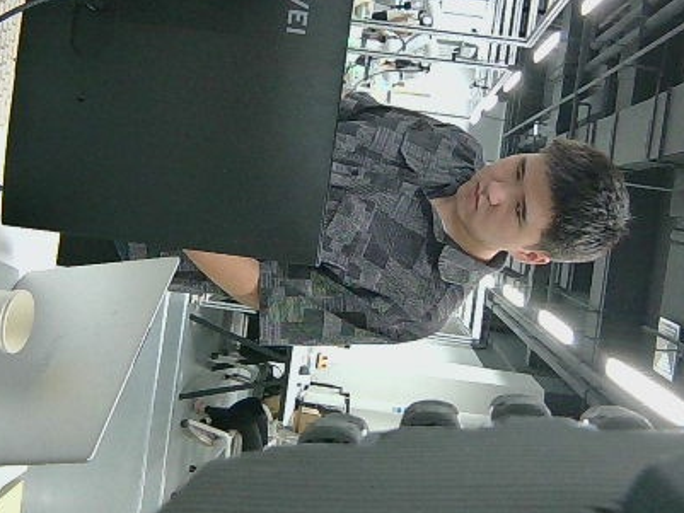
Q: Given the spot at pixel (217, 201) and the spot at pixel (442, 258), return the one closer to the camera.
A: the spot at pixel (217, 201) B: the spot at pixel (442, 258)
A: A
Q: Please give distance of the spot at pixel (565, 251) from the spot at pixel (442, 137).
A: 3.1 in B: 9.7 in C: 5.5 in
A: B
Q: Quick one: depth of the spot at pixel (565, 251)?
A: 41.1 in B: 24.8 in C: 68.0 in
A: A
Q: how far apart the spot at pixel (440, 133) and the spot at pixel (360, 317)
A: 11.6 in B: 24.1 in
A: A
Q: Guess how far the spot at pixel (442, 137) is from the lens.
A: 23.3 in B: 45.2 in
A: B
Q: How far back from the lens is the spot at pixel (360, 317)?
A: 44.2 in B: 17.2 in C: 27.5 in D: 10.7 in
A: A
